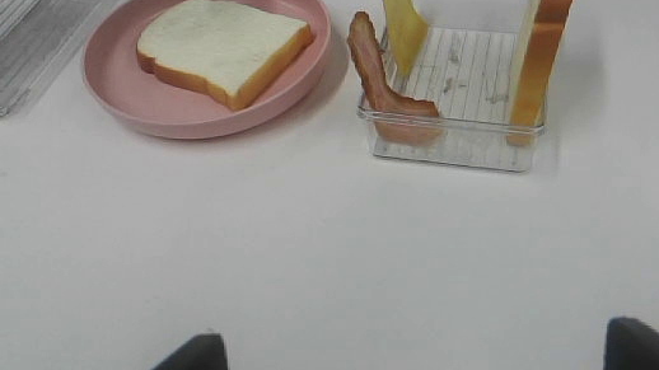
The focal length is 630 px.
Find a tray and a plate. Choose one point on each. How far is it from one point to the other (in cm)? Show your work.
Tray: pixel (462, 69), depth ≈ 54.8 cm
Plate: pixel (157, 107), depth ≈ 51.8 cm
Difference in the image plane ≈ 25.3 cm
Depth difference = 54.8 - 51.8 = 3.0 cm
Distance = √(difference in the image plane² + depth difference²) = √(25.3² + 3.0²) = 25.5 cm
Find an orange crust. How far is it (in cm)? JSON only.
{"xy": [281, 59], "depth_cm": 53.7}
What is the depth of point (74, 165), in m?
0.486
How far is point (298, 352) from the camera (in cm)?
38.1
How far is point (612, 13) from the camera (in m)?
0.592
